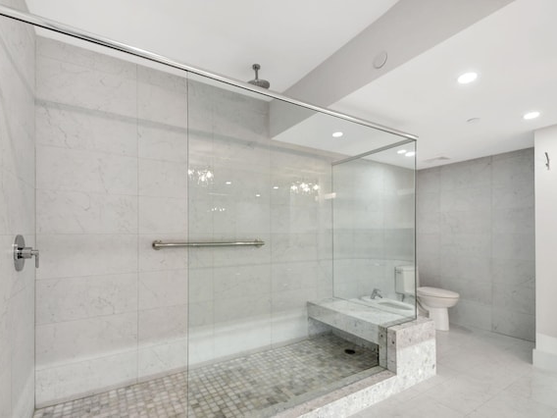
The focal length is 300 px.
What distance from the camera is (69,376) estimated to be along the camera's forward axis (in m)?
1.98

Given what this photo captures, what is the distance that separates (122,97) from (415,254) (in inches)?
110

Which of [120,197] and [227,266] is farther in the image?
[120,197]

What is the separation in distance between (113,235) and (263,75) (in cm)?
167

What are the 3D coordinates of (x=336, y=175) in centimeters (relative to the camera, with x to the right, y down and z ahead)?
(46, -27, 235)

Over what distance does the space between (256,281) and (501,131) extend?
2610 mm

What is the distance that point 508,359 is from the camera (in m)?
2.71

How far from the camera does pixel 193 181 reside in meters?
1.64

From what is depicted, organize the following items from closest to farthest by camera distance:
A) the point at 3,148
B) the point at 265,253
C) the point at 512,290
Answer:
the point at 3,148 < the point at 265,253 < the point at 512,290

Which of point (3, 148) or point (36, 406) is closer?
point (3, 148)

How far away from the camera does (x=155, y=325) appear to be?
7.51 ft

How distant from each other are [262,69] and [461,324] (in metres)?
3.79

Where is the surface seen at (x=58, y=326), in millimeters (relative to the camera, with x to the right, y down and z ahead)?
(-1464, 779, 1960)

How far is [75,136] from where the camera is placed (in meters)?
2.06

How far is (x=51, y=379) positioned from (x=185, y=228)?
4.27 ft

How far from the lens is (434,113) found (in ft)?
7.48

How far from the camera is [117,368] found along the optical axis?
2139 millimetres

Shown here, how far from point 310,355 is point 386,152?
1.80m

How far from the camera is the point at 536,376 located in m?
2.40

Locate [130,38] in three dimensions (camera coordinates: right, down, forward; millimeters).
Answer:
(-967, -1115, 1934)

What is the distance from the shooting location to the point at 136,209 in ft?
7.37

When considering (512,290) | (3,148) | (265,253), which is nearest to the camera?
(3,148)

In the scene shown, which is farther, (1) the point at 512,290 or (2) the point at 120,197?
(1) the point at 512,290
